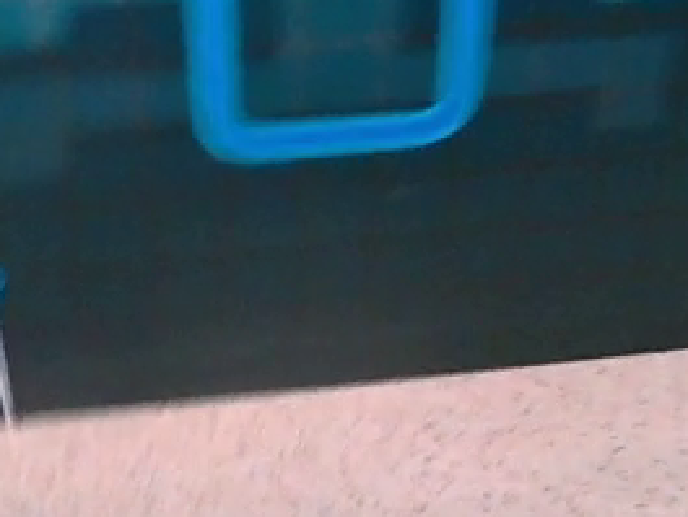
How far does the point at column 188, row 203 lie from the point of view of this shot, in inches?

19.1

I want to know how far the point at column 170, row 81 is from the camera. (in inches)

17.9

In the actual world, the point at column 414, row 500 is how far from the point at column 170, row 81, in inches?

9.0

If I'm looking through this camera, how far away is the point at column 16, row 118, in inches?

17.5

